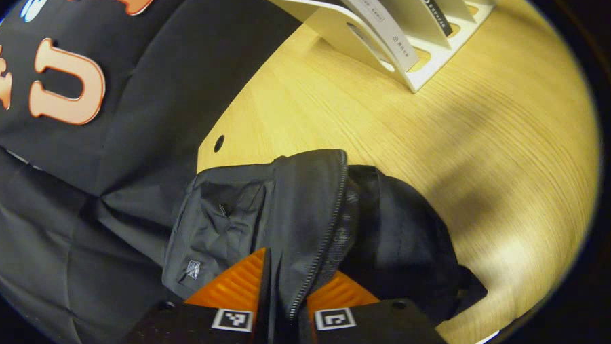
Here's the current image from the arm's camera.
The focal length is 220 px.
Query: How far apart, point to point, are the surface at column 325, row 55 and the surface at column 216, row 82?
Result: approx. 14 inches
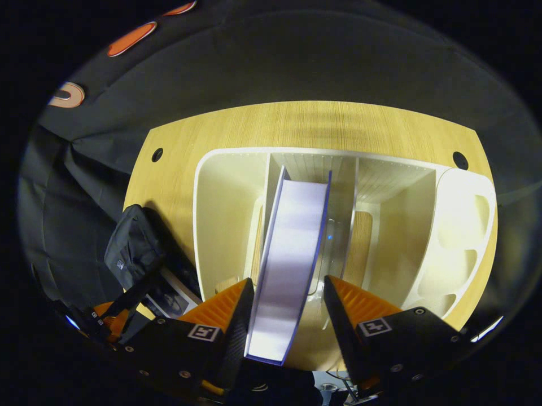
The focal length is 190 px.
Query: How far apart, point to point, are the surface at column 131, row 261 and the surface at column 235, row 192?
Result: approx. 13 inches
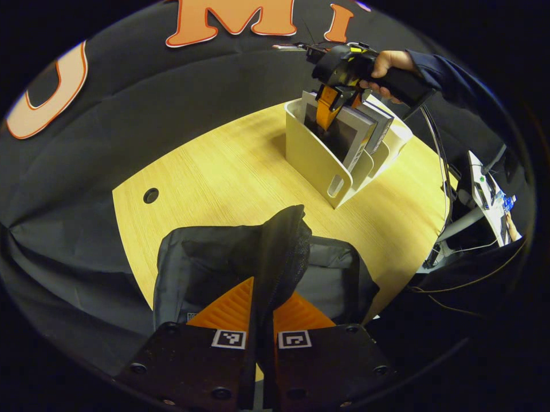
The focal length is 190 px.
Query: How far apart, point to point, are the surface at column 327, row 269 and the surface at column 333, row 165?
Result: approx. 10 inches
